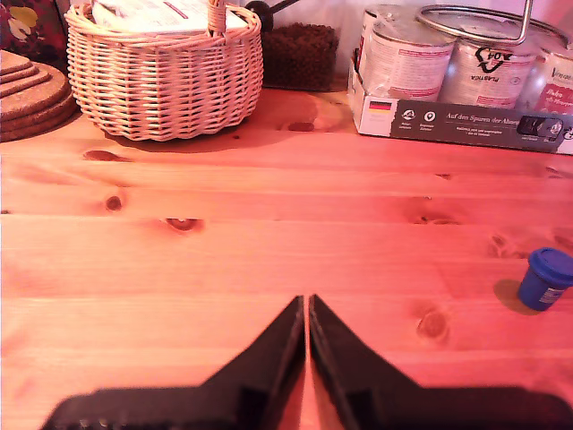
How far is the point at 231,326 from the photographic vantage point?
266 millimetres

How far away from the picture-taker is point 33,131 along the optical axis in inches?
16.19

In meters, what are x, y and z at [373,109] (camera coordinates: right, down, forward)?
(0.096, -0.124, 0.460)

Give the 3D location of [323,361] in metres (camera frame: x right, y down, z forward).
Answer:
(0.008, 0.032, 0.090)

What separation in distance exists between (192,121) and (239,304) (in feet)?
0.701

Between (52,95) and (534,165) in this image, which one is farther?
(534,165)

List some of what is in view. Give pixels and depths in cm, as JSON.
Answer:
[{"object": "small blue capsule", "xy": [543, 279], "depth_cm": 28.0}, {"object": "wicker basket", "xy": [166, 75], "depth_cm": 37.3}]

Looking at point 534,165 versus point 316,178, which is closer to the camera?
point 316,178

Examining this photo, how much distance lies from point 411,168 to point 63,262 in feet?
1.105

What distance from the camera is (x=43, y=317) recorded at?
255 mm

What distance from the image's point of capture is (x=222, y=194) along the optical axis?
0.366 m

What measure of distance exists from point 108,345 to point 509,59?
0.471 meters

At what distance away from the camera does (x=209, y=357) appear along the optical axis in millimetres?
248

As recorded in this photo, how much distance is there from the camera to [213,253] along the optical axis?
312 millimetres

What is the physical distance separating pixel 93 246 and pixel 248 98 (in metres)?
0.235

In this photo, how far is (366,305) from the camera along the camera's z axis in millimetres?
291

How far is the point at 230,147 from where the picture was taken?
0.426 metres

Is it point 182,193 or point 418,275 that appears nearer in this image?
point 418,275
